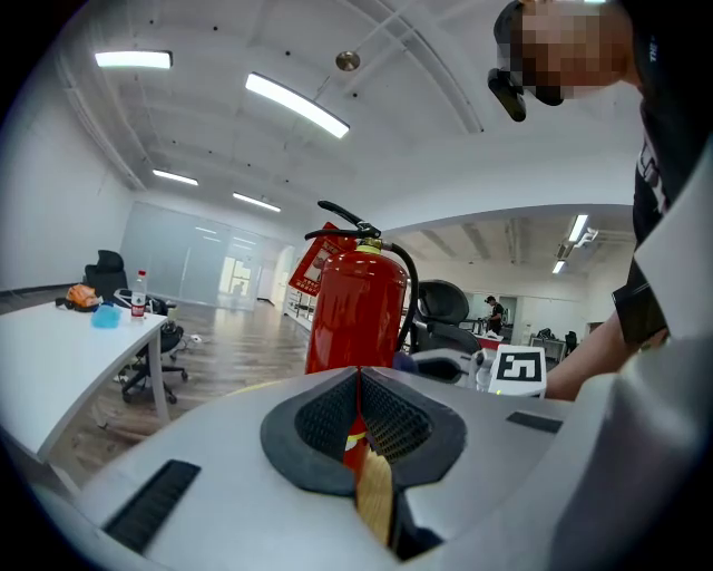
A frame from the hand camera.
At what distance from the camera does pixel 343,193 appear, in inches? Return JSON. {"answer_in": 150}
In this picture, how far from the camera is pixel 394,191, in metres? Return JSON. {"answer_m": 2.55}
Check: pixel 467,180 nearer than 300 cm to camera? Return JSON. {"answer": true}
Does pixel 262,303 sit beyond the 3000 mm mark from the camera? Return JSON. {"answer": true}
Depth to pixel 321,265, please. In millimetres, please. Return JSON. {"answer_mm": 281}
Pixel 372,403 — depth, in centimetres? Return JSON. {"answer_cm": 9}
